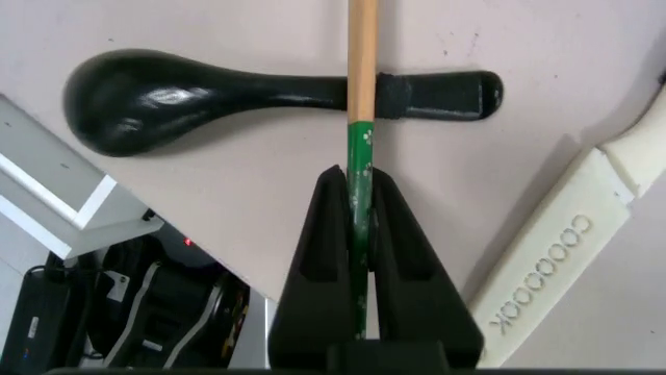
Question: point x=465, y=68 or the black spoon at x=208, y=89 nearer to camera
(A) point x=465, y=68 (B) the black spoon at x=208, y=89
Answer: (B)

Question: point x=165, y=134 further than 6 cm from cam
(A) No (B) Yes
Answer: (B)

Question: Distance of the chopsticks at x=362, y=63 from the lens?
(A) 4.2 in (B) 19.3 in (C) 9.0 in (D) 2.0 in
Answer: (A)

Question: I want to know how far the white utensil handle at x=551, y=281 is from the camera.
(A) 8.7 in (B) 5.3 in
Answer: (B)

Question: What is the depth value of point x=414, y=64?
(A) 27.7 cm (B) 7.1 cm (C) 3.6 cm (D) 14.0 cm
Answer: (D)

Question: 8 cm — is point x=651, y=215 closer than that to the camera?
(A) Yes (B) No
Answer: (B)

